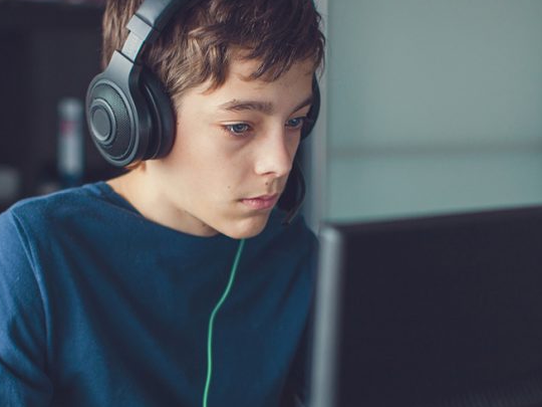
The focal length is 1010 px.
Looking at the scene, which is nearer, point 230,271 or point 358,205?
point 230,271

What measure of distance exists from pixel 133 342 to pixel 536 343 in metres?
0.56

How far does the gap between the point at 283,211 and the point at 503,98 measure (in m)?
1.41

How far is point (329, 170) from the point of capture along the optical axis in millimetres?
2301

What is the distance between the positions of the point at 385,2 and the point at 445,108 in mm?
298

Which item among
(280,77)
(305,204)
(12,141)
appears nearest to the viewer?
(280,77)

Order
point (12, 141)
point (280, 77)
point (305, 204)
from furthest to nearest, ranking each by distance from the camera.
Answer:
1. point (12, 141)
2. point (305, 204)
3. point (280, 77)

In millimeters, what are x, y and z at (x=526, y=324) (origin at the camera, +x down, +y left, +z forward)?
(66, -140, 546)

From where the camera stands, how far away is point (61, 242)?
100 cm

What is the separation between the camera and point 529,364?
0.55m

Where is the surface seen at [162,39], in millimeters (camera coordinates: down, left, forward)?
(-155, 103, 968)

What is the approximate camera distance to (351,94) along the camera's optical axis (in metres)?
2.30

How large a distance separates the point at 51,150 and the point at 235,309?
6.12 ft

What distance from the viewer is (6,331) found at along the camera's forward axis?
0.93m

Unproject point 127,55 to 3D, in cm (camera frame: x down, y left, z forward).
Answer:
(-14, 13, 94)

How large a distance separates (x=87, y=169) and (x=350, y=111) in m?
0.85

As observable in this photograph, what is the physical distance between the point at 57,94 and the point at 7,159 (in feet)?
0.82

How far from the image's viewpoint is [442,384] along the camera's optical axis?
522 millimetres

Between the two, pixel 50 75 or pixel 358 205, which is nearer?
pixel 358 205

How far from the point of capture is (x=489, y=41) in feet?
7.98

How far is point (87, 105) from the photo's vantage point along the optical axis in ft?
3.36

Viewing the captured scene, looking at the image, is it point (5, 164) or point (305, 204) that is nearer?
point (305, 204)

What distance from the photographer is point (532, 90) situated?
8.21ft
